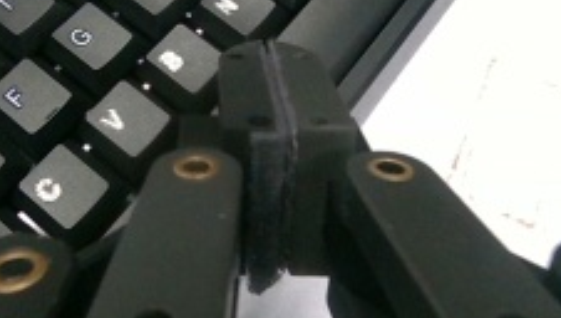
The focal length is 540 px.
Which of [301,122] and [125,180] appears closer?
[301,122]

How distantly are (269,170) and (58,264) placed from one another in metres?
0.035

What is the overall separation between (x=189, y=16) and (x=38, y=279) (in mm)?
82

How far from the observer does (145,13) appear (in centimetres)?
11.8

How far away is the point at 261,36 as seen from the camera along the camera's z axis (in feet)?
0.410

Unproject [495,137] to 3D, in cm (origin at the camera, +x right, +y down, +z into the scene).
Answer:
(5.5, -0.6, 14.5)

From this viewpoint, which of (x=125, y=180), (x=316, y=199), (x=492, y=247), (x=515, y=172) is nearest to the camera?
(x=492, y=247)

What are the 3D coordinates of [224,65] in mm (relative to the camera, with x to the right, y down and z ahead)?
(-11, -18, 102)

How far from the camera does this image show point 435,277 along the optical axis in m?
0.061

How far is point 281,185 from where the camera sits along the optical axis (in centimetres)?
8.6

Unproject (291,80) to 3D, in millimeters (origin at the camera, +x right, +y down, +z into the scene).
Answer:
(2, -14, 96)

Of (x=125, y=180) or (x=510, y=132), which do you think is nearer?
(x=125, y=180)

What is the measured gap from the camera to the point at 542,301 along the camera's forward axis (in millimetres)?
59

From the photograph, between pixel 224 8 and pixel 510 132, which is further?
pixel 510 132

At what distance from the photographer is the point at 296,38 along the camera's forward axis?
4.90 inches

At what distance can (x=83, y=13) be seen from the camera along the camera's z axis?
11.5 centimetres

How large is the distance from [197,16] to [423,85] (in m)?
0.064

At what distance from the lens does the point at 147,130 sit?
10.9cm

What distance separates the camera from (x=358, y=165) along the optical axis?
0.081 meters

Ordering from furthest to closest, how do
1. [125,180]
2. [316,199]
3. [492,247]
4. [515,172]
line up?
[515,172] → [125,180] → [316,199] → [492,247]

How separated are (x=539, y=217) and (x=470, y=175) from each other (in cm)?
1.9
